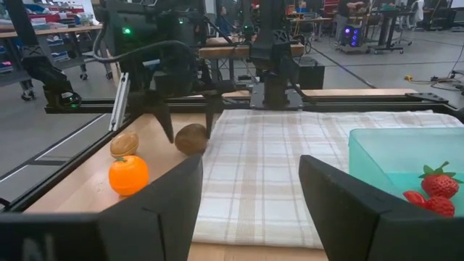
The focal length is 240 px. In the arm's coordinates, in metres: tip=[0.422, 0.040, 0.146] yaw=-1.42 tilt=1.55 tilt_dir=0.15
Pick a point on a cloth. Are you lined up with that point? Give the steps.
Cloth: at (291, 174)
Where the gripper would land if lowered straight down: below the picture
Offset right in the picture: about 0.072 m
Offset up in the picture: about 0.205 m
Picture right, in the arm's axes = (cos(yaw), sin(yaw)) = (cos(-1.42), sin(-1.42)) = (0.150, -0.989)
Picture up, in the arm's axes = (-sin(yaw), cos(yaw)) = (0.989, 0.150)
Move = offset right * picture right + offset up * picture up = 0.072 * (0.150, -0.989) + 0.205 * (0.989, 0.150) = (0.214, -0.040) m
Target = tip + move = (0.422, 0.040) + (0.214, -0.040) = (0.636, 0.000) m
Length of the move = sqrt(0.214^2 + (-0.040)^2) = 0.218 m
Lined up (within 0.02 m)? 0.218 >= 0.02, so no
